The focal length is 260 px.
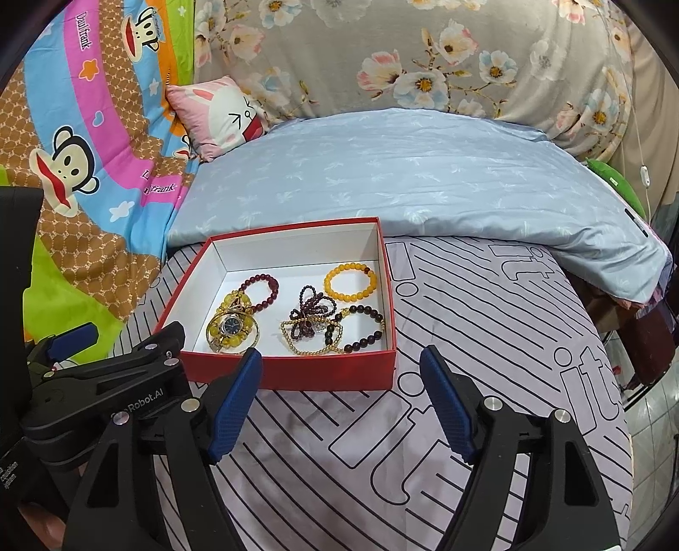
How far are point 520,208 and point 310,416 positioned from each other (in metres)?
0.44

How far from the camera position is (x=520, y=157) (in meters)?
0.57

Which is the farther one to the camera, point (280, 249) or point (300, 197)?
point (300, 197)

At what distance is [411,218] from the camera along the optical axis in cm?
35.6

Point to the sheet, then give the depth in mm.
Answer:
(488, 339), 238 mm

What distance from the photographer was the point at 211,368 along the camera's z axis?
0.21 meters

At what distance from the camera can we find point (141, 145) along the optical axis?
500 millimetres

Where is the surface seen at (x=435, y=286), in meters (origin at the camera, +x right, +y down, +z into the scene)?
(0.112, 0.002, 0.299)

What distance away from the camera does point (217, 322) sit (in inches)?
11.43

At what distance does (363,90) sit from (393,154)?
54.3cm

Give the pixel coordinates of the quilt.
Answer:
(85, 127)

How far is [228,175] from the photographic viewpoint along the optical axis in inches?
23.27

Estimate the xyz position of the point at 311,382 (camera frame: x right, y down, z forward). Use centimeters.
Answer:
(-2.5, 8.3, 21.2)

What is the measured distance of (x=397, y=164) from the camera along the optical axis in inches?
20.11

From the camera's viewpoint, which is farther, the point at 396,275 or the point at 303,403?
the point at 396,275

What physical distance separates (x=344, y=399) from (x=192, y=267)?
0.23m

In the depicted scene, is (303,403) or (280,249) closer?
(303,403)

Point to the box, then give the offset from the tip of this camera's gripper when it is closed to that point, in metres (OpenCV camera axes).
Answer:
(297, 373), offset (-0.035, 0.033, 0.068)

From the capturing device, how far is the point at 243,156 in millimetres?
701

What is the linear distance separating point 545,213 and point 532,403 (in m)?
0.34
